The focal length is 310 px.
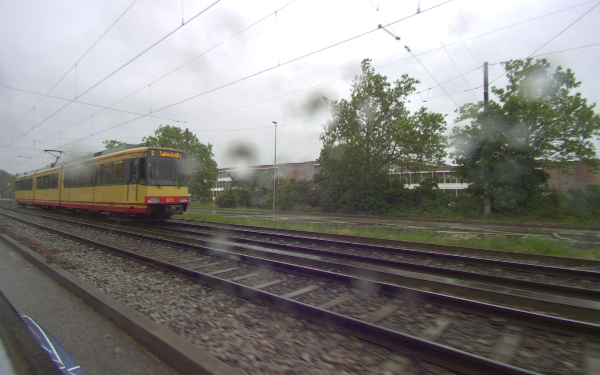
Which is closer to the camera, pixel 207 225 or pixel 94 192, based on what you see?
pixel 207 225

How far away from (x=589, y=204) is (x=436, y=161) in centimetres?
1042

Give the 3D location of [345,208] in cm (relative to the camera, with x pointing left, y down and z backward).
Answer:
(-475, 207, -2964)

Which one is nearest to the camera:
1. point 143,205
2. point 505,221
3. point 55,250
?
point 55,250

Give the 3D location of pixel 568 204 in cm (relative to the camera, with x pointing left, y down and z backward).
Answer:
(-2028, 128, -2315)

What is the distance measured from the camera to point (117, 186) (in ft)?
48.4

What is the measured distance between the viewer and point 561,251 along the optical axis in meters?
7.05

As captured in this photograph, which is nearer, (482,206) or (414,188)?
(482,206)

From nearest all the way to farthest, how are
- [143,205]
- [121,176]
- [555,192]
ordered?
[143,205] → [121,176] → [555,192]

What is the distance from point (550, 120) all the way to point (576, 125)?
2673 millimetres

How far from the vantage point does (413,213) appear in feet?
86.4

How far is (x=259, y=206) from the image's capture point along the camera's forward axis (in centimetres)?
4852

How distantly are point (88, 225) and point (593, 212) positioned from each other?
99.6 ft

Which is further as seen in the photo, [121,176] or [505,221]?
[505,221]

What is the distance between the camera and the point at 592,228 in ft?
64.0

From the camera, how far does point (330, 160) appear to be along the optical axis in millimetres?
30587

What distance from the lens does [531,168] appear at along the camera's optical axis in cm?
2149

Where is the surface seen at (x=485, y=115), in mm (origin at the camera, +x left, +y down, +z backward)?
(-13855, -5065, -22741)

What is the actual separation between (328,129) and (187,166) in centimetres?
1837

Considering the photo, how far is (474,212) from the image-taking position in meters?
24.1

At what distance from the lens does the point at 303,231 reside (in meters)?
12.0

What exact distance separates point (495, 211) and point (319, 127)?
57.9 ft

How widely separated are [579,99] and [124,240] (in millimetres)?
25946
